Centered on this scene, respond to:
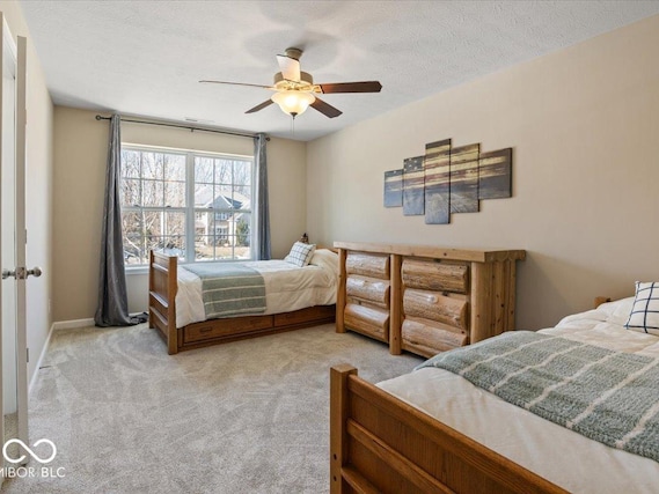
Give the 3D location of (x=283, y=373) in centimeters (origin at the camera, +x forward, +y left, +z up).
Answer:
(296, 36, -99)

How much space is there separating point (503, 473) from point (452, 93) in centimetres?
343

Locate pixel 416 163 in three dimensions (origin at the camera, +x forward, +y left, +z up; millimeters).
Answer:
(3857, -903, 863)

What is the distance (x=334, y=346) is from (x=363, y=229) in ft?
5.36

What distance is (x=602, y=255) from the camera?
8.12 feet

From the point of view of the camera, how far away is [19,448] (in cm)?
186

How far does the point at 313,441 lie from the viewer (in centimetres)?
201

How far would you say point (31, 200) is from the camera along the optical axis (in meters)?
2.93

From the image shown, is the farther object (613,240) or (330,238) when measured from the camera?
(330,238)

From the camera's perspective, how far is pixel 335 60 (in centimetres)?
298

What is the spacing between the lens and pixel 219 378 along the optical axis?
286 cm

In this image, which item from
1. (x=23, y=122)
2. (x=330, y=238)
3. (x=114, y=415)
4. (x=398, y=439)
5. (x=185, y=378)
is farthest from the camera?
(x=330, y=238)

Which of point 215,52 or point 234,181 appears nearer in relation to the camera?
point 215,52

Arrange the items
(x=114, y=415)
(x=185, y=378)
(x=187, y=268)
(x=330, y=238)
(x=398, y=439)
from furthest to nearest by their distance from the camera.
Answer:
(x=330, y=238), (x=187, y=268), (x=185, y=378), (x=114, y=415), (x=398, y=439)

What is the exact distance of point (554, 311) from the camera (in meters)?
2.76

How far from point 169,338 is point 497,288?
2805 mm

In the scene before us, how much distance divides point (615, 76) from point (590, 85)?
0.15 meters

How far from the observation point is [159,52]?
292 cm

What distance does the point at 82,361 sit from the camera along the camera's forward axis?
10.7 feet

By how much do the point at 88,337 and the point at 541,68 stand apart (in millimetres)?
4834

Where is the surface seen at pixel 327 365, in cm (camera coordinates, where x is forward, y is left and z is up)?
(312, 2, -98)

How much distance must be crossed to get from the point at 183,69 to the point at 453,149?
247 cm

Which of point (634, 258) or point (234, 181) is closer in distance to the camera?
point (634, 258)
